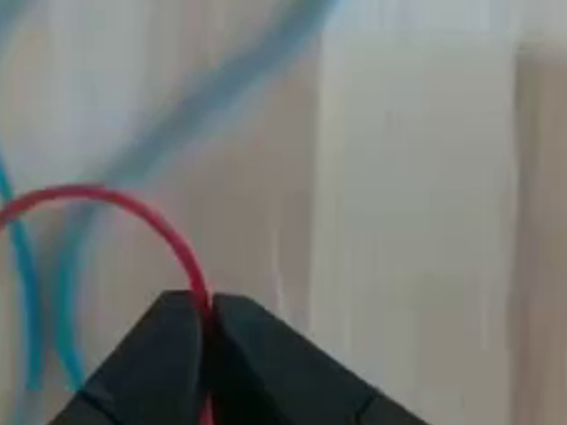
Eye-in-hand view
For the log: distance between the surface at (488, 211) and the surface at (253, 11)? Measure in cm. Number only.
4.7
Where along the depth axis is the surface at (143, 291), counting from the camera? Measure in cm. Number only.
12.4
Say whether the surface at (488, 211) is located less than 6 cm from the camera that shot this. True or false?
false
